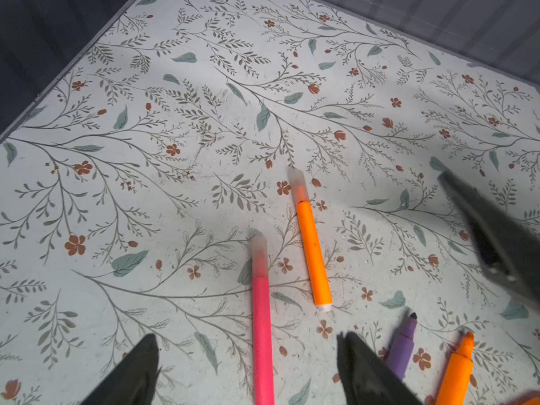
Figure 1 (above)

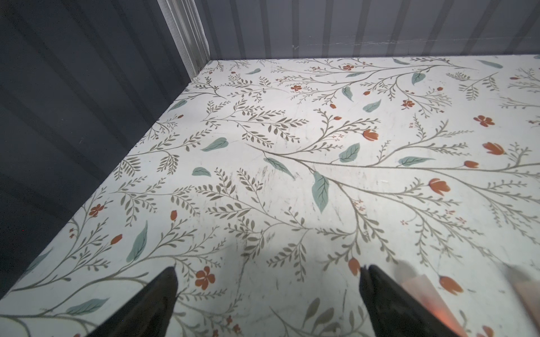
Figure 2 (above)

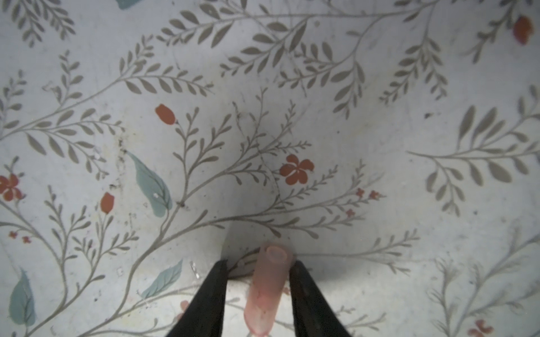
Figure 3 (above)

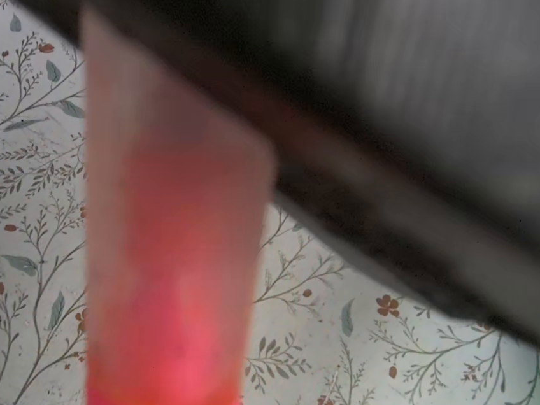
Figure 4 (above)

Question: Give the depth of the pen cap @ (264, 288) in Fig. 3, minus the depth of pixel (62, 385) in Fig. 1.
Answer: -8.1 cm

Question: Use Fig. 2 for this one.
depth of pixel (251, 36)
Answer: 37.6 cm

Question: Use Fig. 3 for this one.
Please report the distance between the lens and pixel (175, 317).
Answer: 10.1 cm

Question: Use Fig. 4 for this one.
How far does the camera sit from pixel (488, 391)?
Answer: 36.1 cm

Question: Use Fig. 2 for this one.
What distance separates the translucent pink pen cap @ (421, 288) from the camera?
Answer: 12.0 cm

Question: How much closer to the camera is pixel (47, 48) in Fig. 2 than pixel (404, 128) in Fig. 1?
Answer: 14.5 cm

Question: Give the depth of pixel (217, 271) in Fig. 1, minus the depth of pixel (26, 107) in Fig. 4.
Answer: -14.7 cm

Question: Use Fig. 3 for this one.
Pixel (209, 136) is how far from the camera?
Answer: 8.7 cm

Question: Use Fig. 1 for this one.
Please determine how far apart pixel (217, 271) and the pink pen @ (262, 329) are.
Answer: 6.2 cm

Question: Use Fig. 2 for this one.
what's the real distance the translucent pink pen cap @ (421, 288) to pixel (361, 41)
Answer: 36.5 cm

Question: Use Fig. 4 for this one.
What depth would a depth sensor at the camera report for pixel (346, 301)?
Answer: 36.5 cm

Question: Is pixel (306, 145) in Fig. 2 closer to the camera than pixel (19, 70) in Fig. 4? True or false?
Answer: true

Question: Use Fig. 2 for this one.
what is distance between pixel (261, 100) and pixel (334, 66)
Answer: 13.7 cm

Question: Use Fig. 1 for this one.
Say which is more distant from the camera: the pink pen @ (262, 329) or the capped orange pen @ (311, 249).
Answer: the capped orange pen

